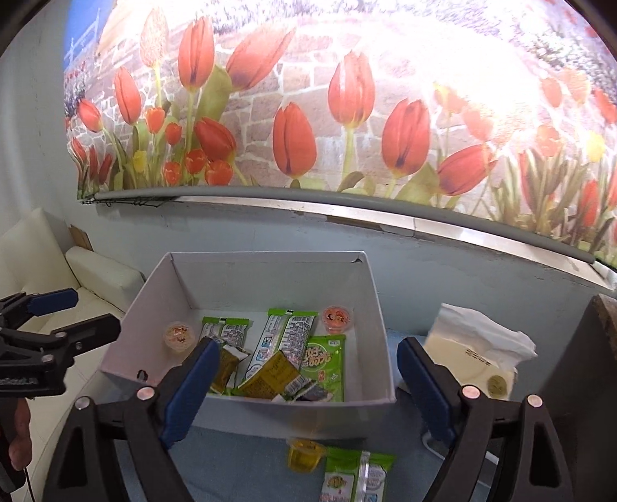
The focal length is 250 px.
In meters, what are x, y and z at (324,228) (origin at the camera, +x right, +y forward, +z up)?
(0.026, 0.407, 0.037)

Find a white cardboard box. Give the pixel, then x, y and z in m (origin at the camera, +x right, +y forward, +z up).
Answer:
[266,277], at (-0.059, 0.344, -0.036)

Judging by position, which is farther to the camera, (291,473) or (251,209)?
(251,209)

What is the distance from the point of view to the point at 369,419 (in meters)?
0.178

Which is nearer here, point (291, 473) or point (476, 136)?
point (291, 473)

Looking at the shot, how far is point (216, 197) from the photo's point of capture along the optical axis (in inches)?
18.17

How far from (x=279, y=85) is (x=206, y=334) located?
14.09 inches

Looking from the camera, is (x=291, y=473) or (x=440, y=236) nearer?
(x=291, y=473)

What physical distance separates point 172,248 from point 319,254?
42.7 cm

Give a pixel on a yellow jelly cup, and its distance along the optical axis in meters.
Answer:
(305,454), 0.187 meters

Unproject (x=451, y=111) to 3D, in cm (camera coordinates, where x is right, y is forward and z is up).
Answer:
(16.5, 22.3, 16.5)

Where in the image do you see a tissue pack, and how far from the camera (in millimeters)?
[477,350], 209 millimeters

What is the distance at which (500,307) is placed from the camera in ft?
1.161

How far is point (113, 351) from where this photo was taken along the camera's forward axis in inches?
7.49

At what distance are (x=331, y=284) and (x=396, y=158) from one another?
0.620 feet

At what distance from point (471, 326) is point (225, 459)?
0.298 meters

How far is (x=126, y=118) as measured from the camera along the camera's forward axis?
356 millimetres

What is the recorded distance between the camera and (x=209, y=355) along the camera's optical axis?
92 millimetres

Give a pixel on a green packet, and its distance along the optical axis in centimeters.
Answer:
(353, 485), 16.4 centimeters

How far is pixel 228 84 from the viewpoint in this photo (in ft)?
0.937

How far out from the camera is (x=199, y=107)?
315 mm

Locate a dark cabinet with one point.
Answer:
(596, 379)
